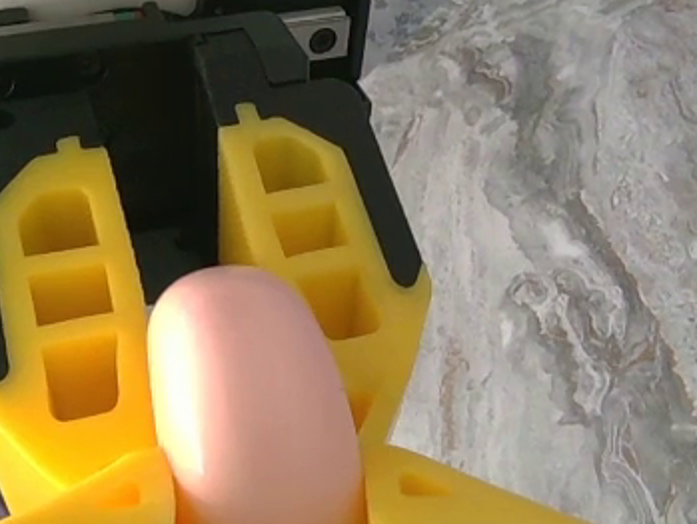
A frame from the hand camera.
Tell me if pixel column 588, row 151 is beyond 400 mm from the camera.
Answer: Yes.
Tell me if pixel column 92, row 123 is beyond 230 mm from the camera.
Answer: No.
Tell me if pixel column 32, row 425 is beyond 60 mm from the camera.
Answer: Yes.
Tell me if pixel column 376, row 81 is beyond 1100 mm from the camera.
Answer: No.
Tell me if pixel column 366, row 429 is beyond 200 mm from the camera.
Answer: No.
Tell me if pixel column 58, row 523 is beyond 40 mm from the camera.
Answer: Yes.
